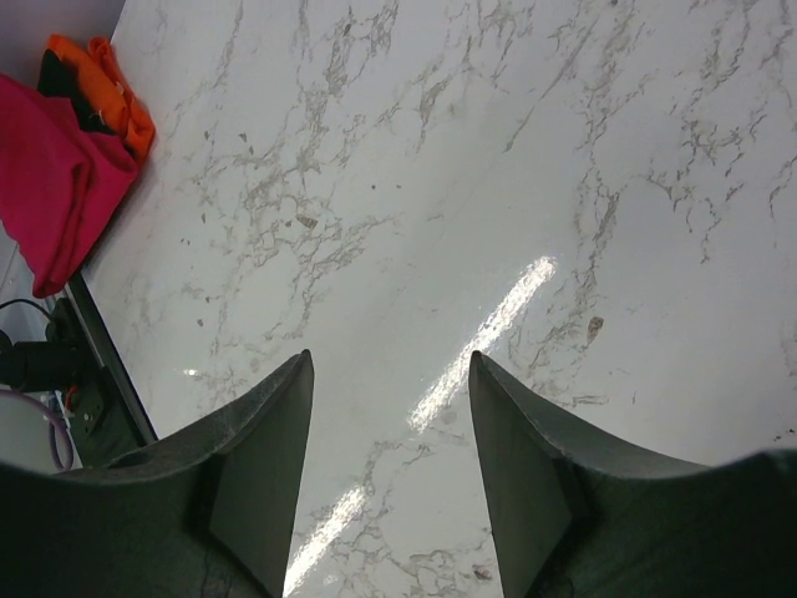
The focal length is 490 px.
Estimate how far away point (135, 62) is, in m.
0.591
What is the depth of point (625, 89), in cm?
26.2
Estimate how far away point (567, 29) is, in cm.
28.3
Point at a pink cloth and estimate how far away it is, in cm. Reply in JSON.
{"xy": [65, 175], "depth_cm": 52.7}
